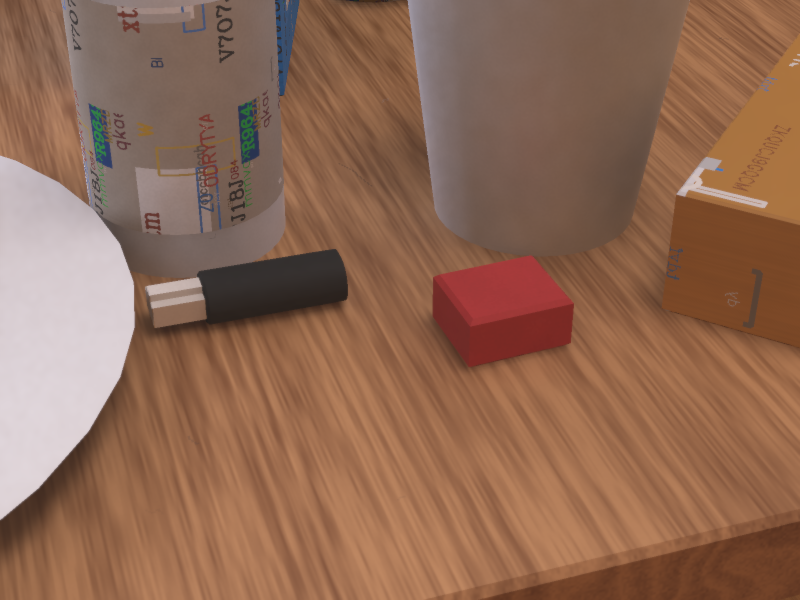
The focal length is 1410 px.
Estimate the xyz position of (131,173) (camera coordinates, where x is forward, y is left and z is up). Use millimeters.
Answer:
(403, 76, 36)

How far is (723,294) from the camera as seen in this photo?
0.394m

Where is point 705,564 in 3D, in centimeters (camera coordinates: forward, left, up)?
(33.4, -7.2, -6.2)

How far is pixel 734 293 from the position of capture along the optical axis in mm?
392

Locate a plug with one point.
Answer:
[250,289]

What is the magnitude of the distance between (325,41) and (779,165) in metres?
0.225

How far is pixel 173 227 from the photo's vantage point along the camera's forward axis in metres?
0.411

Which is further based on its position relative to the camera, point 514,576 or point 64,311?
point 64,311

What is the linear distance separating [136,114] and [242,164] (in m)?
0.034

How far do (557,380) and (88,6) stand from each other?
0.161 metres

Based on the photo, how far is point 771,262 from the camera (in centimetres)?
38.2

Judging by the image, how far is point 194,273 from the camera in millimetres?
420

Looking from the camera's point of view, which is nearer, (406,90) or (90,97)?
(90,97)

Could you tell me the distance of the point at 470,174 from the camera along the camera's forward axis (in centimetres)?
42.0

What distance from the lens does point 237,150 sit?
15.93 inches

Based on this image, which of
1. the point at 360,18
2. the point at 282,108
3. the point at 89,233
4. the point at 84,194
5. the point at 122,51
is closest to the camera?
the point at 122,51

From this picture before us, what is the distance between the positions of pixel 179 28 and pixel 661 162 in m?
0.183

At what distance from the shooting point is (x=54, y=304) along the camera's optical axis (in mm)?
387
